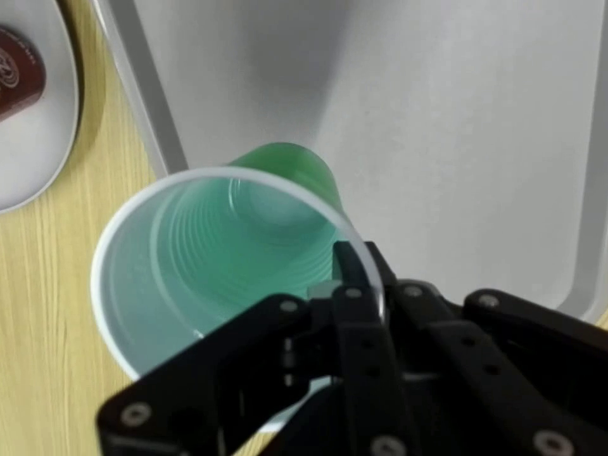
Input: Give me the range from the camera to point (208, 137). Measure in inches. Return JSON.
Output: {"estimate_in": 13}
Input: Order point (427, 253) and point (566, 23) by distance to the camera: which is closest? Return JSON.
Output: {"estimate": "point (566, 23)"}
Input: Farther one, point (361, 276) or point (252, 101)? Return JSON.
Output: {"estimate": "point (252, 101)"}
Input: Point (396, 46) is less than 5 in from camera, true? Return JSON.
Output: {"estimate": false}
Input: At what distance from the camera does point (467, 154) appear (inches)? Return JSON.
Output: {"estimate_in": 12}
